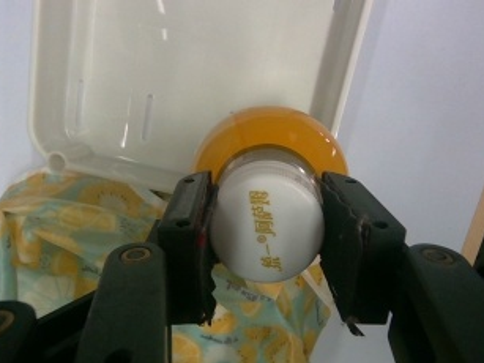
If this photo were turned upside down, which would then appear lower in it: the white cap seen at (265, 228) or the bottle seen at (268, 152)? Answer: the bottle
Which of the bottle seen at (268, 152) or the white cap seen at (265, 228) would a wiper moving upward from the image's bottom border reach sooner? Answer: the white cap
